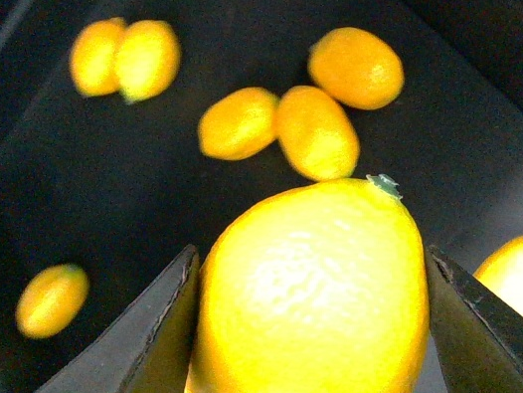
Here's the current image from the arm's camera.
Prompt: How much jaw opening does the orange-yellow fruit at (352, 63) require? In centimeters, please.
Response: About 5.9 cm.

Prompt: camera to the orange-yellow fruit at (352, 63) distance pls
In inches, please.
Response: About 12.5 in.

